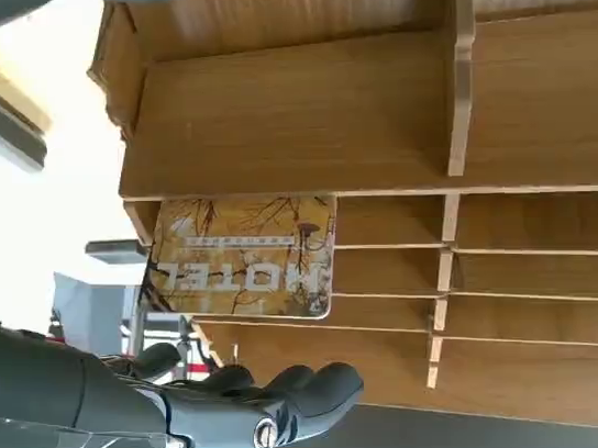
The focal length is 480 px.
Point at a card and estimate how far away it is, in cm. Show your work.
Location: (245, 257)
Opposite edges: (151, 256), (332, 256)
Span in the image = 332 - 151 = 181 px
Actual span ≈ 5.2 cm
Distance from the camera = focal length · actual span / span in the image = 480 · 5.2 / 181 = 13.8 cm
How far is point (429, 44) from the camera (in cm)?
13.7
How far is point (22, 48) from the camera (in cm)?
20.8
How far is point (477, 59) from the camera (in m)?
0.131
